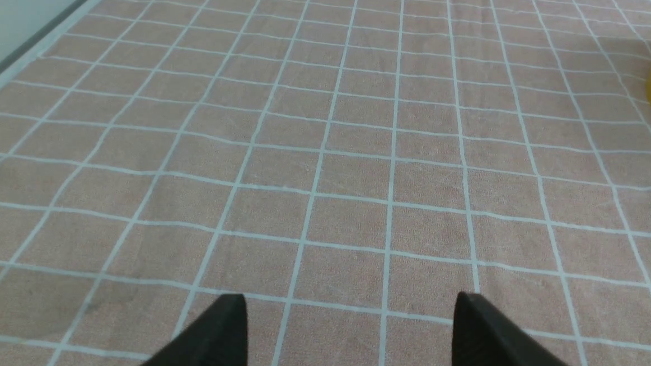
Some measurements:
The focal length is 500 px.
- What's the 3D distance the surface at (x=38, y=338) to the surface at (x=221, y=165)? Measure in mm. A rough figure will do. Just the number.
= 139
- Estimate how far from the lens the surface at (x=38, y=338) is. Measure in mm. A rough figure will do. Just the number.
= 227
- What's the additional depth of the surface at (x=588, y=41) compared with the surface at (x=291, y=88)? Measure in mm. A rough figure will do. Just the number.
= 101
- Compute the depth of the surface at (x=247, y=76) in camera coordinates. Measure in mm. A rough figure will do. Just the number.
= 403
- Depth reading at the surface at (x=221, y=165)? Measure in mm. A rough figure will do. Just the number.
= 322
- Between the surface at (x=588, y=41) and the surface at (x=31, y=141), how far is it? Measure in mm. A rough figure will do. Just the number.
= 487
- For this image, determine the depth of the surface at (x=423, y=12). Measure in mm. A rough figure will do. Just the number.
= 520
